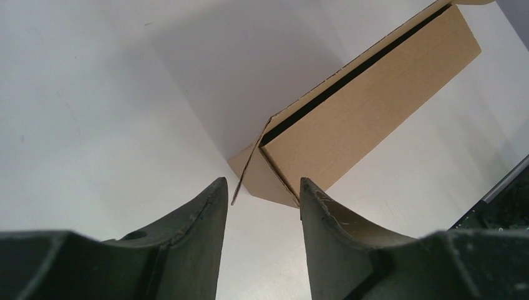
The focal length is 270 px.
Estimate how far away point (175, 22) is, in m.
0.396
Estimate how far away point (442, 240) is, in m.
0.033
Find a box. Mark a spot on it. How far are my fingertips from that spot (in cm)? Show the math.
Where the fingertips would meet: at (263, 183), depth ~ 14.9 cm
Box: at (324, 132), depth ~ 21.8 cm
Forward = object depth - fingertip depth = 21.8 - 14.9 = 6.9 cm
Right of the fingertips ~ 4.9 cm
Down from the fingertips ~ -3.2 cm
Total distance = sqrt(forward**2 + right**2 + down**2) = sqrt(6.9**2 + 4.9**2 + (-3.2)**2) = 9.0 cm
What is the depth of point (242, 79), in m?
0.405
